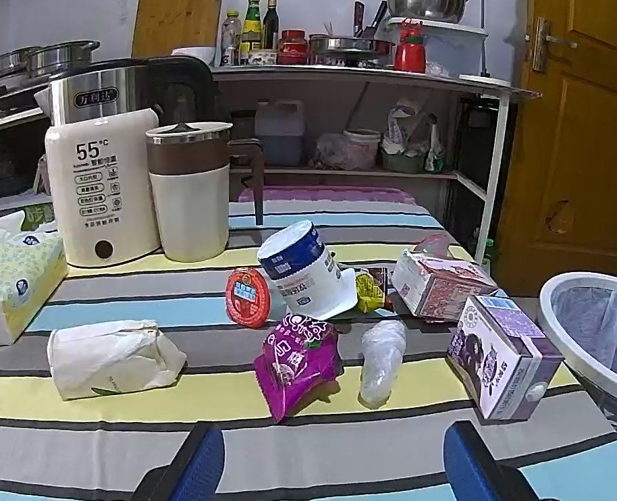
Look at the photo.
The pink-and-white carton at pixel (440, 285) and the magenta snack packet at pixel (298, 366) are 13 centimeters apart.
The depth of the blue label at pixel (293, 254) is 29 centimeters.
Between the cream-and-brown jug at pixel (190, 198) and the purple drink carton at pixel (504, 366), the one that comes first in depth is the purple drink carton.
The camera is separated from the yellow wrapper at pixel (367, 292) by 32 centimeters.
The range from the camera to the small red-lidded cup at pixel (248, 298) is 31 centimeters.
